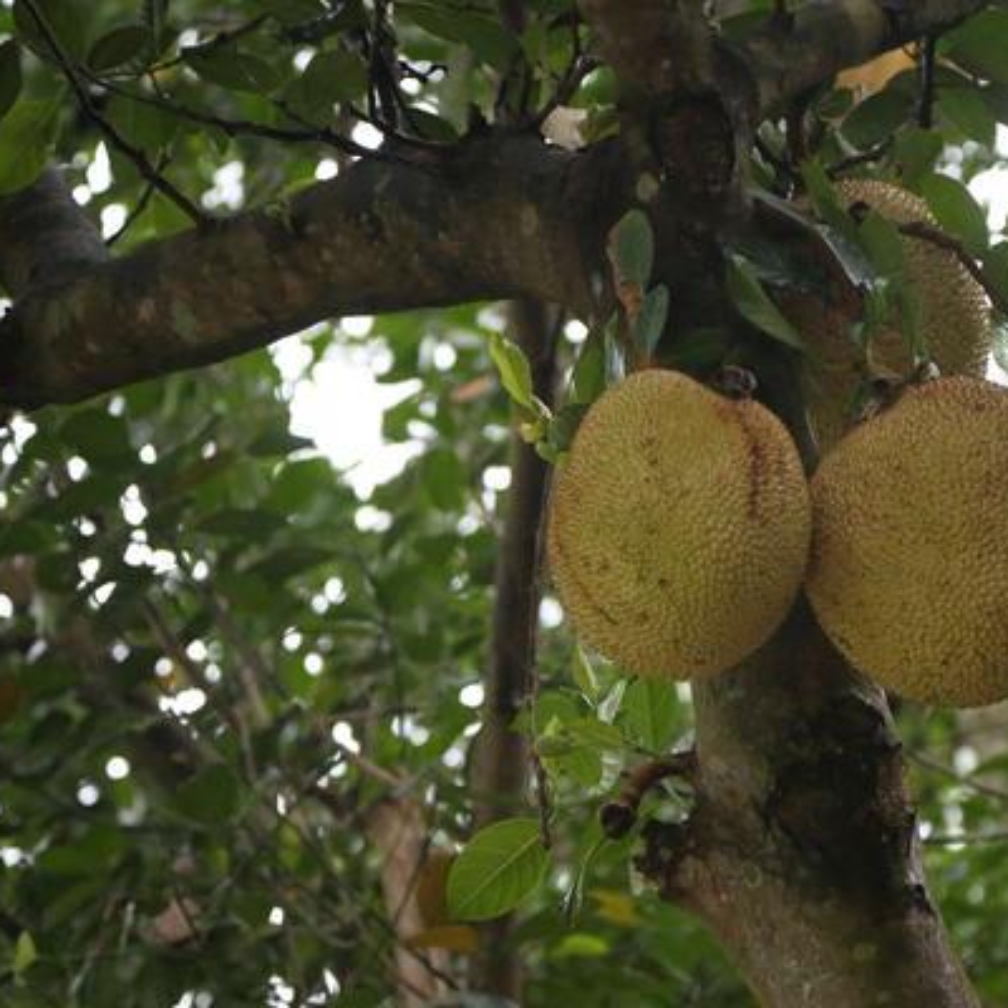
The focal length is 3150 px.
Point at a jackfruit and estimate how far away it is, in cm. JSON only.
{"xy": [953, 545], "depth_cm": 281.5}
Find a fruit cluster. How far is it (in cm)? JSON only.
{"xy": [855, 535], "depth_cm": 280.0}
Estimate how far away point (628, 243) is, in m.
2.781
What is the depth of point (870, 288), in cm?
286.1
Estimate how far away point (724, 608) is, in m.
2.733
